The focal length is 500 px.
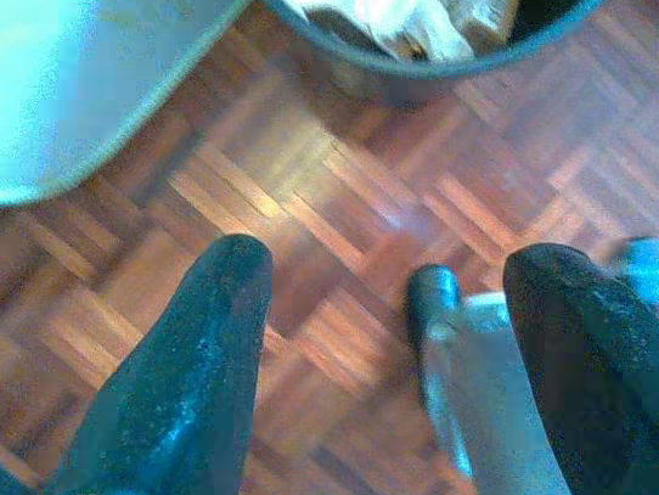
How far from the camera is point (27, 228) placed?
2.170 feet

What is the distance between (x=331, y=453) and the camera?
653 mm

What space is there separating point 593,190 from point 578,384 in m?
0.635

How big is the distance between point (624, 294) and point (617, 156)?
64.7cm

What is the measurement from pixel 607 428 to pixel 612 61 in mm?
690

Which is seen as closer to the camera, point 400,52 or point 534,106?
point 400,52

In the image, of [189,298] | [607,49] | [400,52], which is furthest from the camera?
[607,49]

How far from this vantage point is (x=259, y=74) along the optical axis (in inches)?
24.98

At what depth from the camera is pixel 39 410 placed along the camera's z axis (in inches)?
26.66

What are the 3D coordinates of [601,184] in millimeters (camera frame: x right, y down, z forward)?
(355, -83, 618)

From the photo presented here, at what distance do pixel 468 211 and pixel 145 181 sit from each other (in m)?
0.426

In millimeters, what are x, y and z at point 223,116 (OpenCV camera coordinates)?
(-140, -172, 641)

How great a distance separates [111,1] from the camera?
40.2 cm

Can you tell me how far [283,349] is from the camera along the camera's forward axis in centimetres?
65.2

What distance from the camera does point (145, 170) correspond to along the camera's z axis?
649mm

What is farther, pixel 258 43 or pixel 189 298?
pixel 258 43

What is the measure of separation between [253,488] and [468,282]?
1.299 feet

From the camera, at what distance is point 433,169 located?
63.3 centimetres

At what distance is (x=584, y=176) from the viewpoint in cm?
61.8

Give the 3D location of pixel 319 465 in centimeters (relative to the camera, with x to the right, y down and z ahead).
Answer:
(-1.4, 28.9, 65.4)

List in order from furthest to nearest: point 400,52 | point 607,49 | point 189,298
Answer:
point 607,49
point 400,52
point 189,298

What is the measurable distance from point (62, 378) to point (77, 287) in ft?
0.412

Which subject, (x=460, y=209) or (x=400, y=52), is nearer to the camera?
(x=400, y=52)
